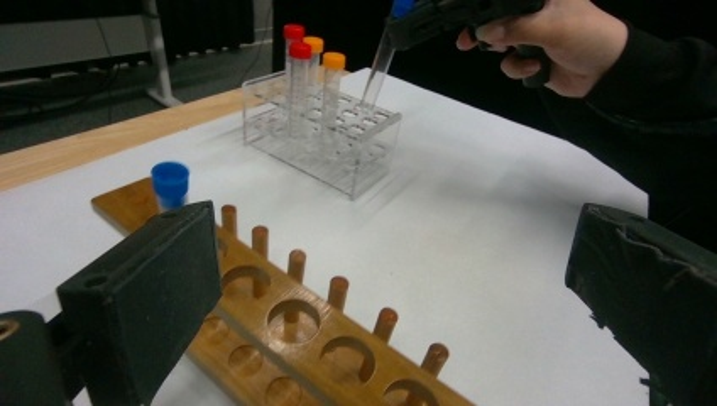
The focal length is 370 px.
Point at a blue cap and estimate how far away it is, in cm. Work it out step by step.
Pixel: (169, 173)
Edges: (153, 184), (188, 184)
Size in pixels = 188 − 153 = 35 px
Actual size ≈ 1.7 cm
Distance = focal length × actual size / size in pixels = 370 × 1.7 / 35 = 18.0 cm
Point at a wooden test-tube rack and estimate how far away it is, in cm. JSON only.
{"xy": [288, 354], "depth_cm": 14.8}
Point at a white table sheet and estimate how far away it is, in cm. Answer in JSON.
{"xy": [447, 246], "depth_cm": 34.3}
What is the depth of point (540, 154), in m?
0.526
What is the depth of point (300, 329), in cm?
23.6
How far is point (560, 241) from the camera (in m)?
0.374
